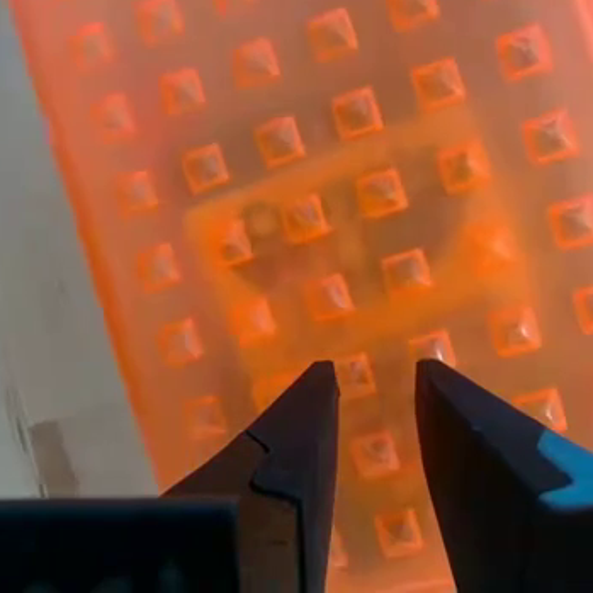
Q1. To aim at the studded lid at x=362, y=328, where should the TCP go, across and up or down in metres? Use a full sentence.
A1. Before approaching the studded lid at x=362, y=328, the arm must first move 0.004 meters to the left and 0.005 meters up.

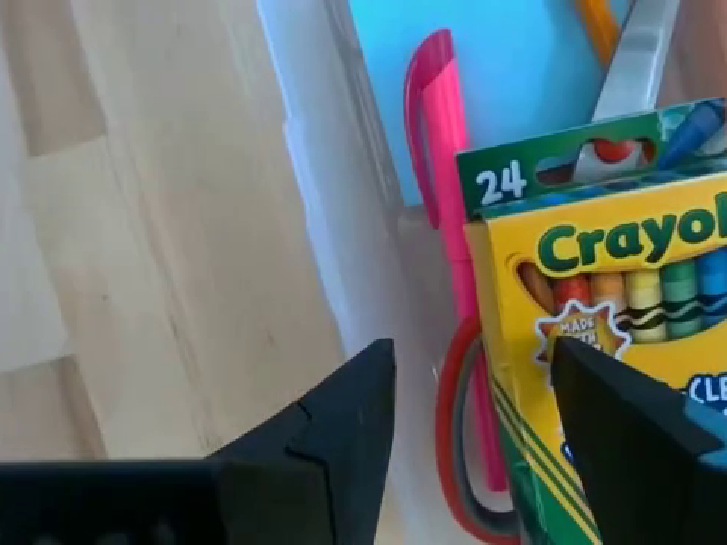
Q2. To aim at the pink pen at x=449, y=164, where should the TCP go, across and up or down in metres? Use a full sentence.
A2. Before approaching the pink pen at x=449, y=164, the arm must first move 0.007 meters to the left and 0.037 meters up.

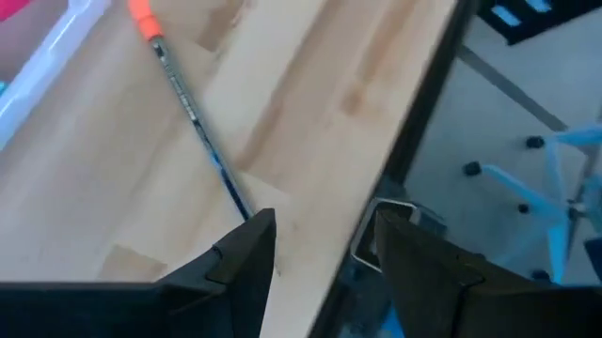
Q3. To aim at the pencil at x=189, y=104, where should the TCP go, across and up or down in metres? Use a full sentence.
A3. Before approaching the pencil at x=189, y=104, the arm must first move 0.079 meters to the left and 0.031 meters up.

